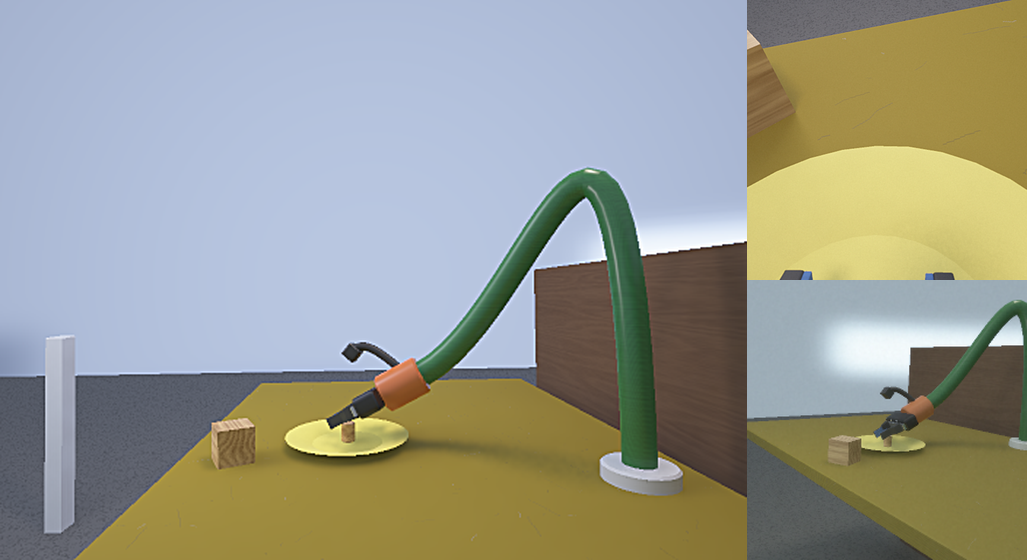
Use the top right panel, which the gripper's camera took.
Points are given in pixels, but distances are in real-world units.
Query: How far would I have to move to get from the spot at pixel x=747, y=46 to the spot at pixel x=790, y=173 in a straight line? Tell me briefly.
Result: approx 7 cm
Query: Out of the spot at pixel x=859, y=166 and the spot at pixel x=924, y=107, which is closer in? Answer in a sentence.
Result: That would be the spot at pixel x=859, y=166.
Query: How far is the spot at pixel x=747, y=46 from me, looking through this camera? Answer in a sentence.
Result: The camera is 16 cm from the spot at pixel x=747, y=46.
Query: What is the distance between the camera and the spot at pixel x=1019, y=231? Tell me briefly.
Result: 11 cm or so.
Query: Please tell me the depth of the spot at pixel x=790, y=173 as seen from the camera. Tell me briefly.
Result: Estimated at 14 cm.
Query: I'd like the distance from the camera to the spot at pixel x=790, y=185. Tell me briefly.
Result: 14 cm or so.
